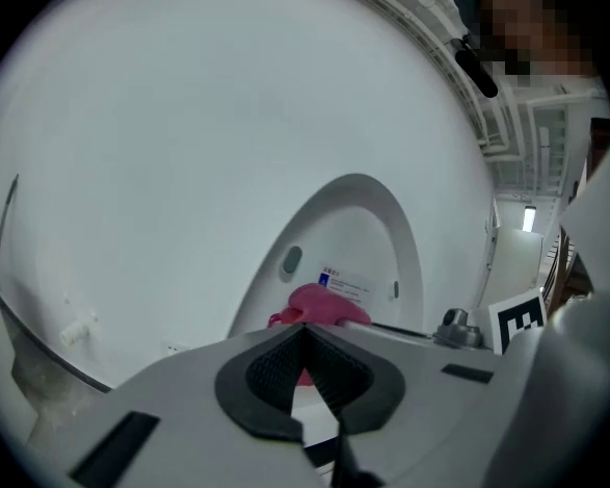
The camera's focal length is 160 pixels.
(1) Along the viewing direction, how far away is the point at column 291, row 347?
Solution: It's about 3.4 inches away.
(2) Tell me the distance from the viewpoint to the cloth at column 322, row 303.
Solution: Its depth is about 6.0 inches.
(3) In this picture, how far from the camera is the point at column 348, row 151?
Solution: Around 13.3 inches.
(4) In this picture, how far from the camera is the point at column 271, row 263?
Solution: Roughly 7.8 inches.
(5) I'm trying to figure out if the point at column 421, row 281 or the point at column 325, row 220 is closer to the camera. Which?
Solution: It looks like the point at column 325, row 220 is nearer.
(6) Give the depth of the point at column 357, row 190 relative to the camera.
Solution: 10.6 inches from the camera.
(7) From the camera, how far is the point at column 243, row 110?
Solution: The depth is 9.3 inches.
